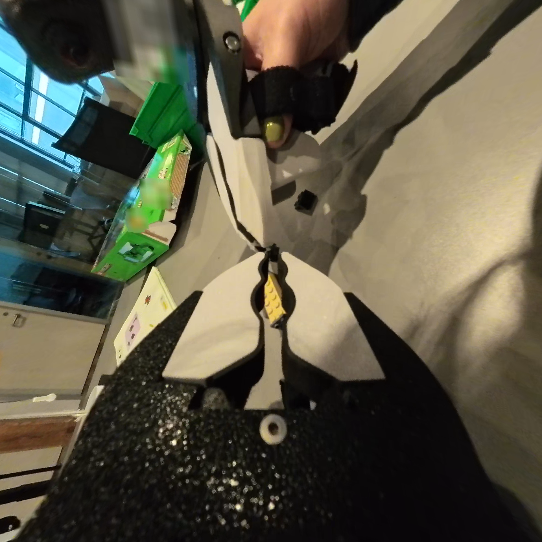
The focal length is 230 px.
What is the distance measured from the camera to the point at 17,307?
266.6 cm

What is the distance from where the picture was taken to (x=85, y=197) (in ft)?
11.19

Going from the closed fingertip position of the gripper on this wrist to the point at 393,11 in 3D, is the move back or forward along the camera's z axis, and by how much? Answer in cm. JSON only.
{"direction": "forward", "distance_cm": 8.1}

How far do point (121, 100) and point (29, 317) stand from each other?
314.3 cm

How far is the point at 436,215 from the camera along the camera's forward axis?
0.442ft

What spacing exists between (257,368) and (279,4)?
0.599 feet

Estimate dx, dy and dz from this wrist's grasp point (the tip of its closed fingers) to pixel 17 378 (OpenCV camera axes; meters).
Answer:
(-2.845, 1.223, 2.412)

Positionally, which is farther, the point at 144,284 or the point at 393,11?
the point at 144,284

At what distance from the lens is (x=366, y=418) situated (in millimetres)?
52

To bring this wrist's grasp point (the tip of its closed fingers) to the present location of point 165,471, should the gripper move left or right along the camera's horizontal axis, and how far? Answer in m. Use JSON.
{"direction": "left", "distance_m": 0.020}

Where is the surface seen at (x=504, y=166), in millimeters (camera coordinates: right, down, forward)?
(123, -55, 120)

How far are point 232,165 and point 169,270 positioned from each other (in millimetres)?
331

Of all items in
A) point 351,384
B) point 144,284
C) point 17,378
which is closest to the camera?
point 351,384

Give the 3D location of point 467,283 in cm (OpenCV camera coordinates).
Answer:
(9.8, 0.6, 11.4)

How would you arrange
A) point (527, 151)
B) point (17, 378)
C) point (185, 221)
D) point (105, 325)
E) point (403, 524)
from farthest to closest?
point (105, 325), point (17, 378), point (185, 221), point (527, 151), point (403, 524)

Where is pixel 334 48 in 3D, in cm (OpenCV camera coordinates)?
(4.1, -14.2, 14.5)

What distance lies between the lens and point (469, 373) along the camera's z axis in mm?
102

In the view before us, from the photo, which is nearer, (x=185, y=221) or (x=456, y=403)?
(x=456, y=403)

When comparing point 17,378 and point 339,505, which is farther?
point 17,378

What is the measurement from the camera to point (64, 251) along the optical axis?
3.44m

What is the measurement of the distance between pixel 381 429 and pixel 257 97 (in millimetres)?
140

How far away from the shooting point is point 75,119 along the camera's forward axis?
3.690ft

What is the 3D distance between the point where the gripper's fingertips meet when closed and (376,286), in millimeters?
69

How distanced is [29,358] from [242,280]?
393.7 centimetres

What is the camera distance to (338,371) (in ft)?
0.22

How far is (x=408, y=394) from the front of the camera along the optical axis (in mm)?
60

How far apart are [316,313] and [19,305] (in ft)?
13.02
